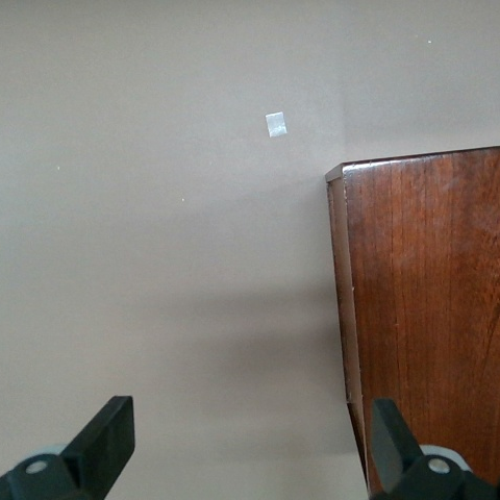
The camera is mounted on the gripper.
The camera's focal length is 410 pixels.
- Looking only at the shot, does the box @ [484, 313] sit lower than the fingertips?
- no
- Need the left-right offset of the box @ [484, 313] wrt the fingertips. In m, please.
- 0.197 m right
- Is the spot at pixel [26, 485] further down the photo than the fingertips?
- yes
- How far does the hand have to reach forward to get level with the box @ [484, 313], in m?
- ~0.202 m
